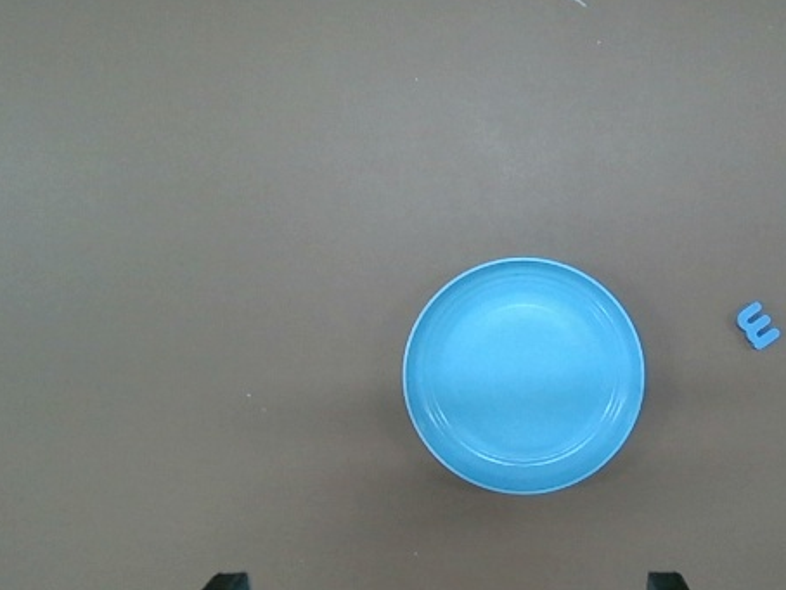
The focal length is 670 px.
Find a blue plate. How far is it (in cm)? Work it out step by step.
Pixel: (525, 371)
Edge pixels: (404, 376), (643, 376)
Apparent span = 643 - 404 = 239 px
Real span ≈ 19.5 cm
Distance from the camera = focal length · real span / apparent span = 670 · 19.5 / 239 = 54.7 cm
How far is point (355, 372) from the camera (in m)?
0.578
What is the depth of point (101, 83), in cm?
55.6
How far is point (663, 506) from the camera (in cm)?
58.4
